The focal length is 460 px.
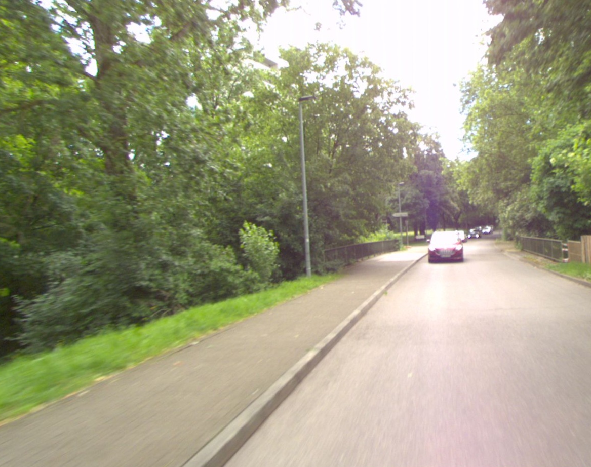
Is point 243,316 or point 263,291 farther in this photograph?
point 263,291

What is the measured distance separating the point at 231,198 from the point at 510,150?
2564cm

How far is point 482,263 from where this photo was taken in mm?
22238

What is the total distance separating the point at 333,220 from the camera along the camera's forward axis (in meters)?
19.8

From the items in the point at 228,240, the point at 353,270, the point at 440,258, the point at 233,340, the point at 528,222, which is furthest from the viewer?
the point at 528,222

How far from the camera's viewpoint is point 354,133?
19940 millimetres

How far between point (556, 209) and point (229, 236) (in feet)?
41.2

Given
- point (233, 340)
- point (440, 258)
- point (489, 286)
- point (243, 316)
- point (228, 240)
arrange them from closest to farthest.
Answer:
point (233, 340)
point (243, 316)
point (489, 286)
point (228, 240)
point (440, 258)

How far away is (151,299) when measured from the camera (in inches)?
528

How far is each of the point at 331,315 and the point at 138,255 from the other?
643 cm

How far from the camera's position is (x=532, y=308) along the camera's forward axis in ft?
29.4

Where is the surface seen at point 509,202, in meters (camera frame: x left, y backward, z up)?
(-15.91, -31.83, 2.39)

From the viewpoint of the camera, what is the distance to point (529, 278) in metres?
14.3

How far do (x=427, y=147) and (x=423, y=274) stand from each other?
48641mm

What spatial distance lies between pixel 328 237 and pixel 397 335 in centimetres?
1335

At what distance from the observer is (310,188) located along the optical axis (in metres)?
19.0

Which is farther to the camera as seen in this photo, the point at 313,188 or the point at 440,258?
the point at 440,258

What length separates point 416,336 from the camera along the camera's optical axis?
7.45 m

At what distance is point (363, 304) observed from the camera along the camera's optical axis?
10.3m

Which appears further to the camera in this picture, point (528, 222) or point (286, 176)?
point (528, 222)

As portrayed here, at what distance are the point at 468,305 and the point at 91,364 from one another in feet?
23.6

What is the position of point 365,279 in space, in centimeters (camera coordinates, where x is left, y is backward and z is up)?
(-253, -1622, -161)

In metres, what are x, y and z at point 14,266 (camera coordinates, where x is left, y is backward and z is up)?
(9.10, -19.50, -1.17)
